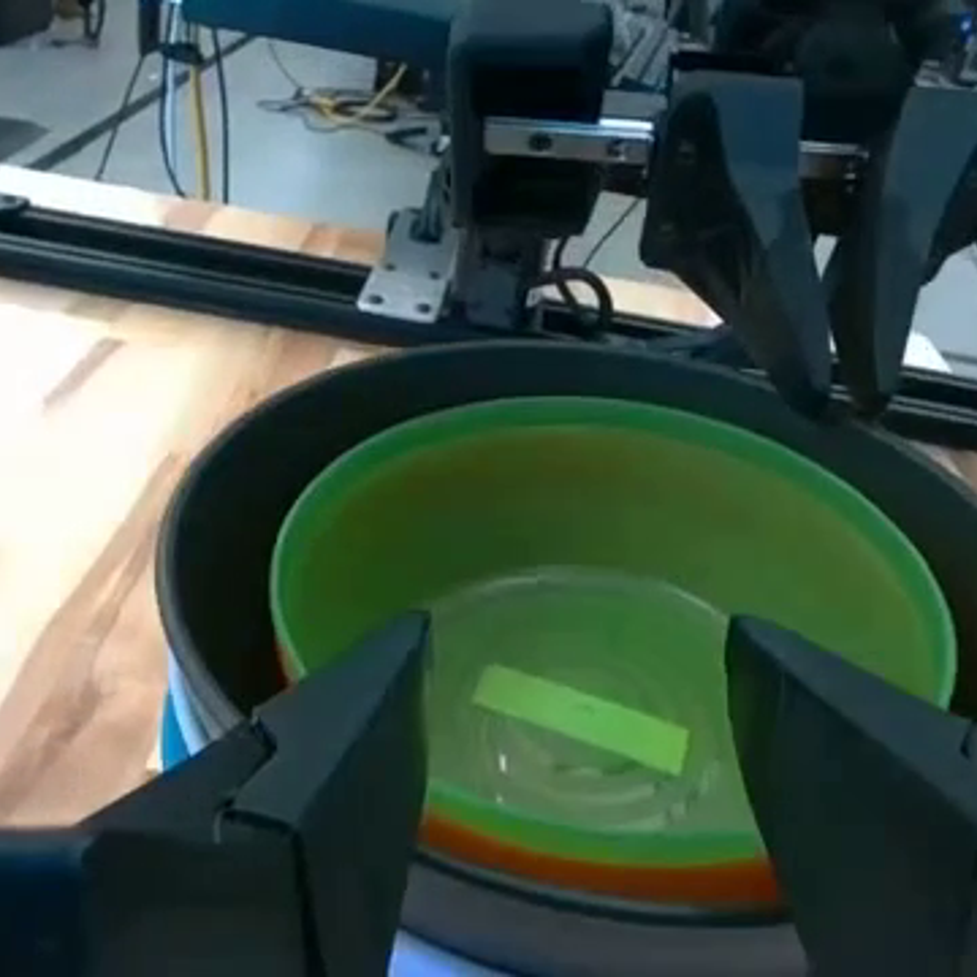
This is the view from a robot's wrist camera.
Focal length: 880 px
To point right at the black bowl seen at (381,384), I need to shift 4 centimeters to the left and 1 centimeter up.
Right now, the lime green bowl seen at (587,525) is 9 centimeters from the gripper tips.
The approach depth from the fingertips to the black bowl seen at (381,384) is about 9 centimeters.
